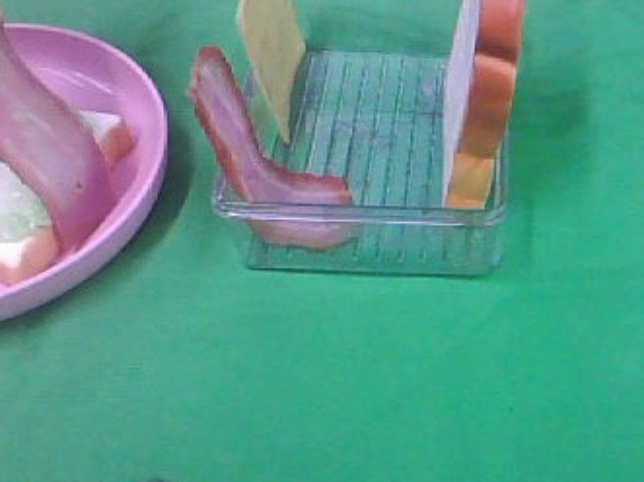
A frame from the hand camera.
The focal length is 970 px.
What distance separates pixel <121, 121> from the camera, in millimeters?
527 millimeters or so.

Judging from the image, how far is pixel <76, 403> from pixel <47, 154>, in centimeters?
It's about 11.8 centimeters.

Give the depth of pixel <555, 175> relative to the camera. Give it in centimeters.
Estimated at 50.3 centimeters.

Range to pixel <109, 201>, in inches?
About 19.4 inches.

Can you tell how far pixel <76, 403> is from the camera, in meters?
0.432 meters.

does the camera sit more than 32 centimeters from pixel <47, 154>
Yes

